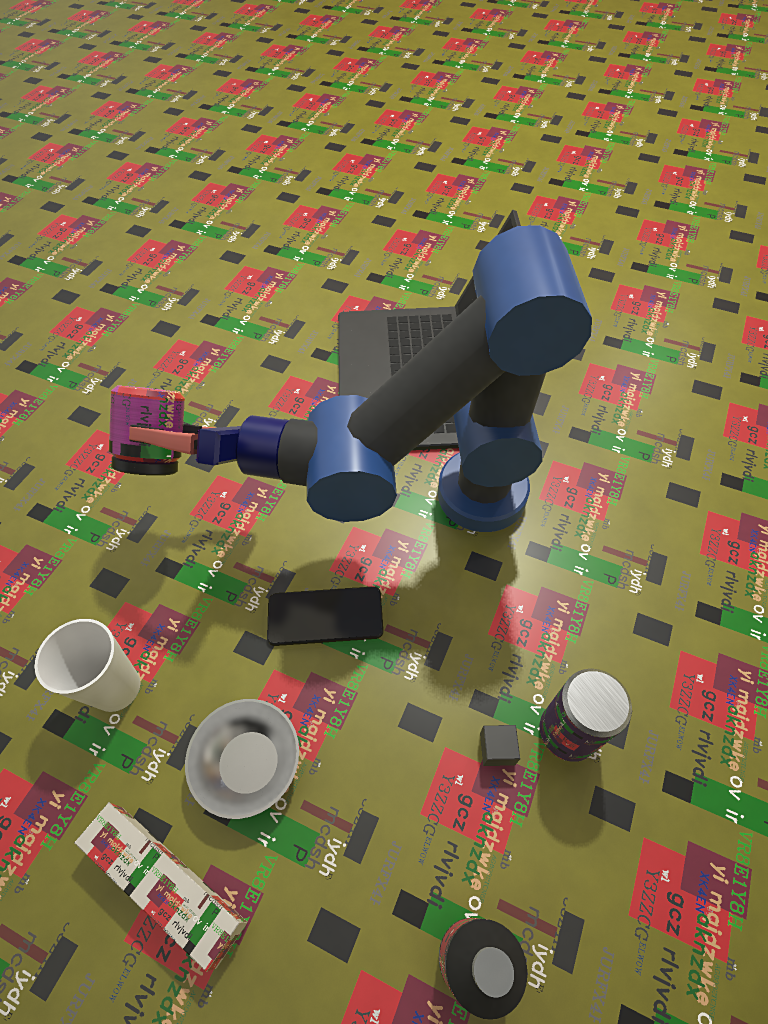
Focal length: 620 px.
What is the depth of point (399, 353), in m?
1.01
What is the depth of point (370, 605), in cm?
77.5
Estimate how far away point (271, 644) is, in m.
0.75
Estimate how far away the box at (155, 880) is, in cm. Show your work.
Actual size ≈ 18.3 cm
Edge pixels: (91, 822), (229, 948)
Size in the image = sqrt((229 - 91)^2 + (948 - 822)^2) = 187 px
Depth = focal length * actual size / size in the image = 620 * 18.3 / 187 = 60.7 cm
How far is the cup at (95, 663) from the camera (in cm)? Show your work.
Actual size ≈ 11.4 cm
Edge pixels: (41, 644), (139, 680)
Size in the image = sqrt((139 - 41)^2 + (680 - 644)^2) = 104 px
Depth = focal length * actual size / size in the image = 620 * 11.4 / 104 = 68.0 cm
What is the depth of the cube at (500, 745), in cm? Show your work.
Actual size ≈ 3.9 cm
Edge pixels: (481, 745), (518, 745)
Size in the image = 518 - 481 = 37 px
Depth = focal length * actual size / size in the image = 620 * 3.9 / 37 = 65.4 cm
